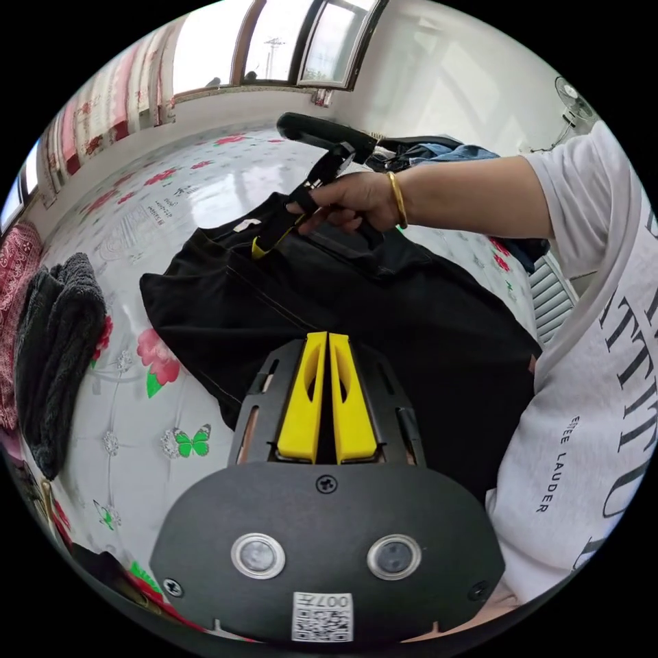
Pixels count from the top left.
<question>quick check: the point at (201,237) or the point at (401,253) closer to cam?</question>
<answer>The point at (201,237).</answer>
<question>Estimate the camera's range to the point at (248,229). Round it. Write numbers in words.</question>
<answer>Fifteen inches.</answer>
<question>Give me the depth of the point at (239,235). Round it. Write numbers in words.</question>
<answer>Fifteen inches.</answer>
